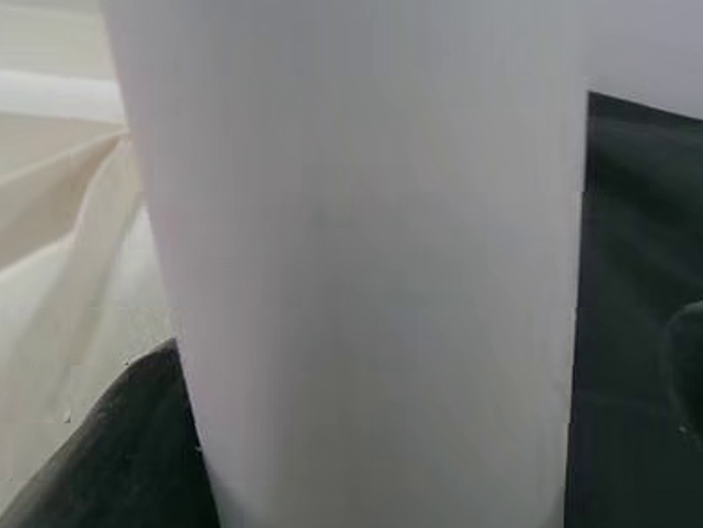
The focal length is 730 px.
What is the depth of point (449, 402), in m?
0.06
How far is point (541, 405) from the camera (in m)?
0.07
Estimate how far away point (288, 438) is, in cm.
6.2
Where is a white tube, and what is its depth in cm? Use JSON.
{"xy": [342, 20], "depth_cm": 5.3}
